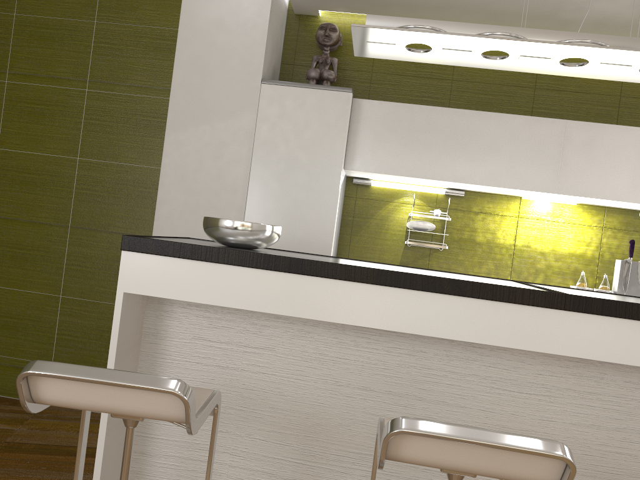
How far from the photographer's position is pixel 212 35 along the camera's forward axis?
10.7 feet

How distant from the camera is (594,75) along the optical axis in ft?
7.19

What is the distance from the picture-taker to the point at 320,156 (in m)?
3.20

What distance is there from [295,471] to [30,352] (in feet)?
6.99

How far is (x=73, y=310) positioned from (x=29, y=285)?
315mm

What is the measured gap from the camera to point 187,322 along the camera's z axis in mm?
2091

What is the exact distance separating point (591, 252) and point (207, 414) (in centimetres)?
288

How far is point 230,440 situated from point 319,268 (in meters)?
0.77

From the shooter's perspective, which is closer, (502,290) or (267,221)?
(502,290)

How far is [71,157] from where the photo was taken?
3345 millimetres

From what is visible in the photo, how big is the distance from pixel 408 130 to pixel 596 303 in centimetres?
179

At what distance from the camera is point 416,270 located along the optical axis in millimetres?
2225

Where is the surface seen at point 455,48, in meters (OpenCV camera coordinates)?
(0.51, -0.72, 2.09)

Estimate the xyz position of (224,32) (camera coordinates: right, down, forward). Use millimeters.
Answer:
(-564, -1221, 3256)

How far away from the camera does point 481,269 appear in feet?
11.7

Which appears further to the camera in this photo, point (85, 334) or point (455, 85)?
point (455, 85)

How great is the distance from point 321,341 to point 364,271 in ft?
1.24

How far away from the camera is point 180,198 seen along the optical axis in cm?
328

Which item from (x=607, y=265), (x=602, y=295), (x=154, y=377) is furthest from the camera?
(x=607, y=265)

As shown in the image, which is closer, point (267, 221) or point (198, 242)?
point (198, 242)

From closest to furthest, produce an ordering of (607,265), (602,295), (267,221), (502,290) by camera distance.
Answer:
1. (502,290)
2. (602,295)
3. (267,221)
4. (607,265)

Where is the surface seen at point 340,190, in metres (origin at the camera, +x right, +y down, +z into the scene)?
(0.12, -0.29, 3.22)

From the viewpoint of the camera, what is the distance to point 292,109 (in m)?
3.22
